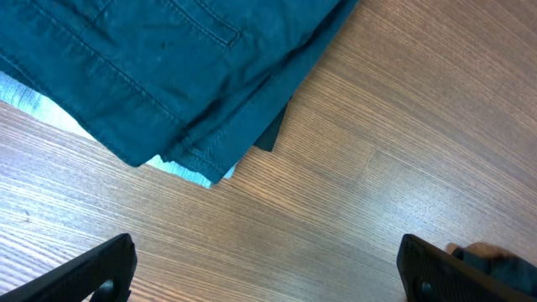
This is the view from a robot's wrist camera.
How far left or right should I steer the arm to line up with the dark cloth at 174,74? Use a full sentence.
Taken left-right from the claw, the dark cloth at 174,74 is located 5.6cm to the left.
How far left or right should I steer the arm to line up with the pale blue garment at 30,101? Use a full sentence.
Taken left-right from the claw, the pale blue garment is located 17.9cm to the left.
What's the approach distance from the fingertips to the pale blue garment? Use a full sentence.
The remaining forward travel before the fingers are even with the pale blue garment is 12.8cm.
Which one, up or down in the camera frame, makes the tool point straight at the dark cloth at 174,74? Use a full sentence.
As shown by the wrist cam, the gripper reaches the dark cloth at 174,74 in aim by moving up.
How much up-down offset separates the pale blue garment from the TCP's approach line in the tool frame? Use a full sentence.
Viewed through the wrist-mounted camera, the pale blue garment is displaced vertically from the gripper's boresight by 1.7cm up.
